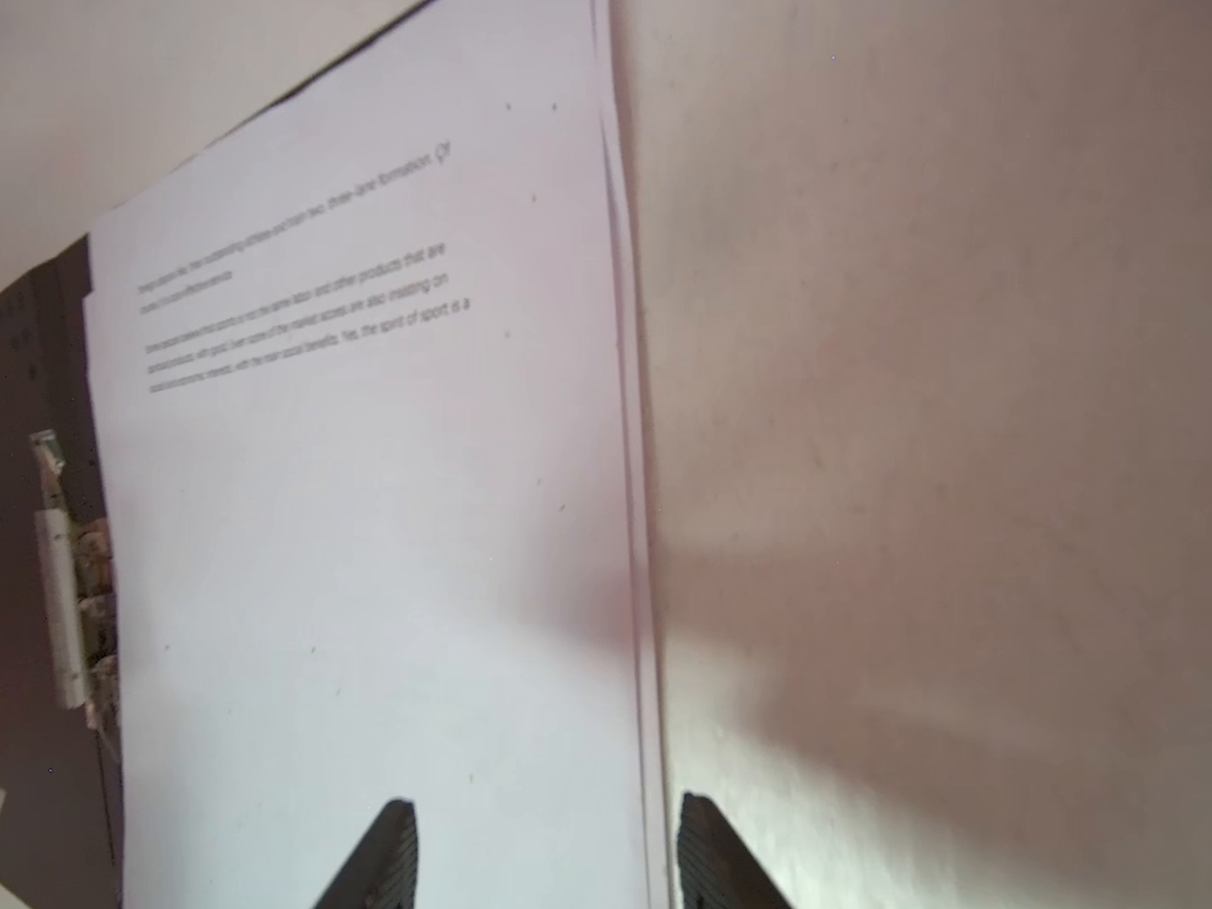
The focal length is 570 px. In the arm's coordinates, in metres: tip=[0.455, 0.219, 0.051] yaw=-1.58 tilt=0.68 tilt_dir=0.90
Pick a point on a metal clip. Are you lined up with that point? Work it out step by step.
Metal clip: pixel (61, 597)
Where the gripper would land, going straight down: (620, 744)
Gap right in the image ≈ -0.222 m
Gap up in the image ≈ 0.009 m
Image right, in the arm's axes = (cos(yaw), sin(yaw)) = (cos(-1.58), sin(-1.58)) = (-0.009, -1.000)
Image up, in the arm's axes = (-sin(yaw), cos(yaw)) = (1.000, -0.009)
Move = gap right × image right + gap up × image up = -0.222 × (-0.009, -1.000) + 0.009 × (1.000, -0.009) = (0.011, 0.222) m
Goal = tip + move = (0.455, 0.219) + (0.011, 0.222) = (0.466, 0.441) m
Distance to move = √(0.011² + 0.222²) = 0.222 m
Lined up (within 0.02 m)? 0.222 ≥ 0.02, so no
